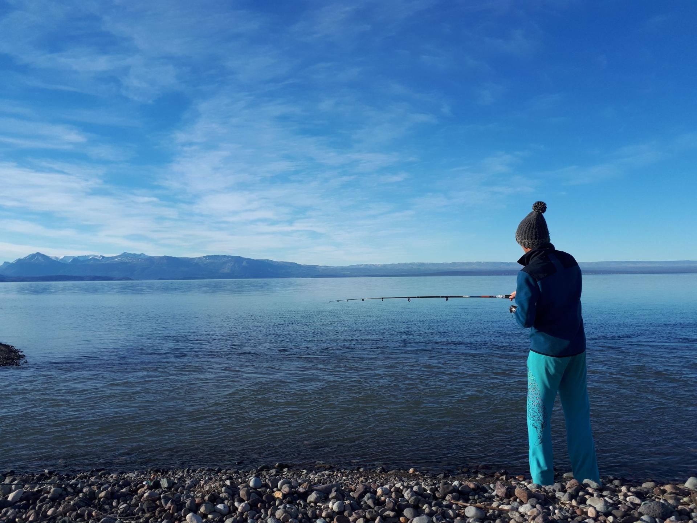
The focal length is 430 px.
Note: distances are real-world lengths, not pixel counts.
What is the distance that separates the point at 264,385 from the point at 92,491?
721 centimetres

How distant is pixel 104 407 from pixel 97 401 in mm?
806

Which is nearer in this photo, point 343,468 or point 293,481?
point 293,481

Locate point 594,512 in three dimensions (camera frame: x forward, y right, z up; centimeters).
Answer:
(506, 287, -292)

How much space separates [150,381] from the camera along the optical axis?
47.5 feet

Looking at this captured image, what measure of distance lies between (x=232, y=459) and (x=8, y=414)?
23.3 ft

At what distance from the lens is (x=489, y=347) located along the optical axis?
63.7ft

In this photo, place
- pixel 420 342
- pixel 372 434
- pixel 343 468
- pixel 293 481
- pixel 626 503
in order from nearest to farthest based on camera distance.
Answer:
pixel 626 503 → pixel 293 481 → pixel 343 468 → pixel 372 434 → pixel 420 342

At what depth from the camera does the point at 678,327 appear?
82.1 feet

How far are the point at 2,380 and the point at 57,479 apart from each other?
10.5m

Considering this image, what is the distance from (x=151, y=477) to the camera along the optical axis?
7.16 m

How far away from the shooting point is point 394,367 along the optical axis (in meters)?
15.8

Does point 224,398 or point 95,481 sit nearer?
point 95,481

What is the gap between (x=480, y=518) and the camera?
16.9 feet

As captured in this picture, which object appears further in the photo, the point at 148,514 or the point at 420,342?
the point at 420,342

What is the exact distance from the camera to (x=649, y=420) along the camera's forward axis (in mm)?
9516

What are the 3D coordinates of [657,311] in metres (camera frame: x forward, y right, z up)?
(34.69, 24.70, -4.02)

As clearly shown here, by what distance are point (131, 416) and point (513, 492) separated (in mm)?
9028

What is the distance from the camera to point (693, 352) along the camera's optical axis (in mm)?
16953

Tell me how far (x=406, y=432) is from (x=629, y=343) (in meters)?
15.4

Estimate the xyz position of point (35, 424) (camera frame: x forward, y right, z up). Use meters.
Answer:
(10.27, -7.40, -3.85)

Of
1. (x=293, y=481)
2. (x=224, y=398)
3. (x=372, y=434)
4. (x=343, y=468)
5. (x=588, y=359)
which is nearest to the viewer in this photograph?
(x=293, y=481)

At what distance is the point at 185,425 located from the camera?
9977 mm
